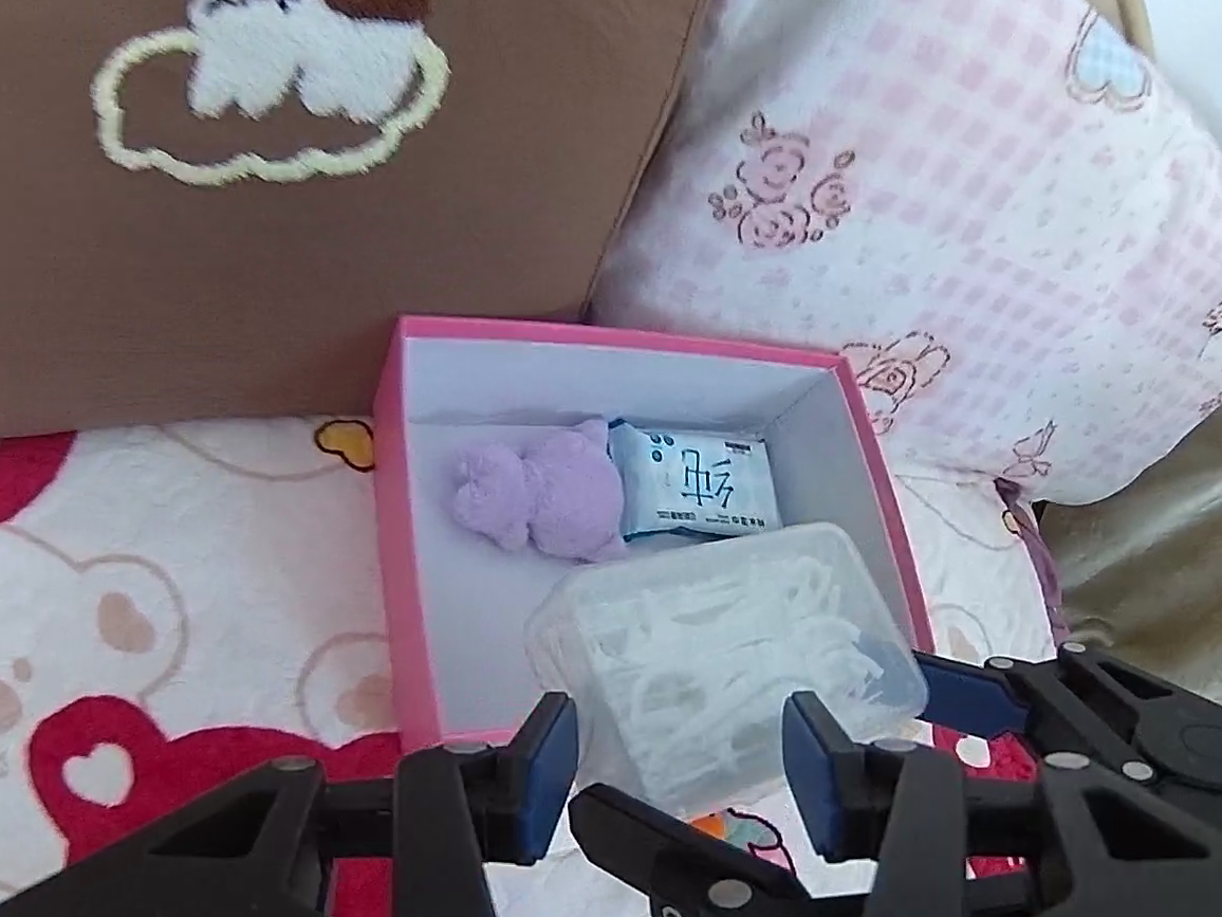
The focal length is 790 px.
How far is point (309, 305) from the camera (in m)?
0.337
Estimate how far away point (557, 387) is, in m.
0.453
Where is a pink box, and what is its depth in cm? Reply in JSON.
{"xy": [458, 385], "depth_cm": 42.3}
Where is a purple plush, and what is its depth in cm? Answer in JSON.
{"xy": [558, 495], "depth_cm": 44.3}
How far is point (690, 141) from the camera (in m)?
0.386
